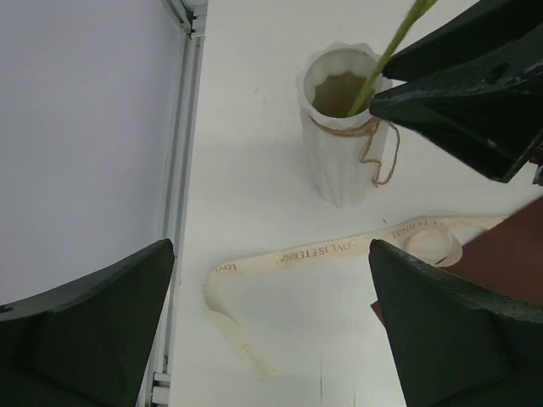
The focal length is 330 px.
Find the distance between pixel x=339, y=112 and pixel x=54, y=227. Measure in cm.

33.6

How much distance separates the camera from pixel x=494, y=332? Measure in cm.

6.5

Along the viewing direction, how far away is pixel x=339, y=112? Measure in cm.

30.0

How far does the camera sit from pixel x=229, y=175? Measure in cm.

51.4

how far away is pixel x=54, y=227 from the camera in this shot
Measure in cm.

37.5

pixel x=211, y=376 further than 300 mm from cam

Yes

